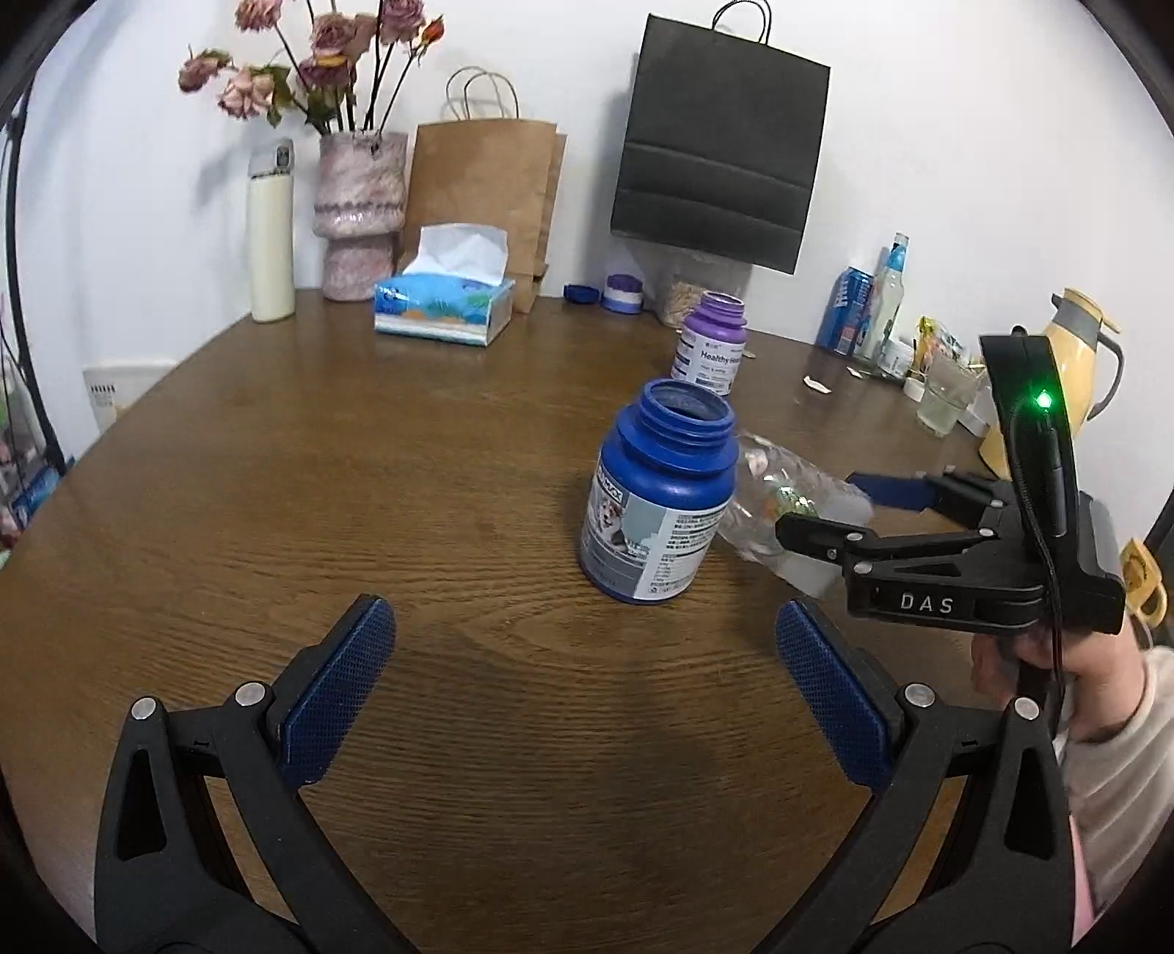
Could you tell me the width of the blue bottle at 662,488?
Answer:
5.7 cm
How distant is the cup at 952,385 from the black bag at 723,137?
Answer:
45.0 cm
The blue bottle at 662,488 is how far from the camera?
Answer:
17.9 cm
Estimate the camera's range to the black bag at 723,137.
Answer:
42.6 cm
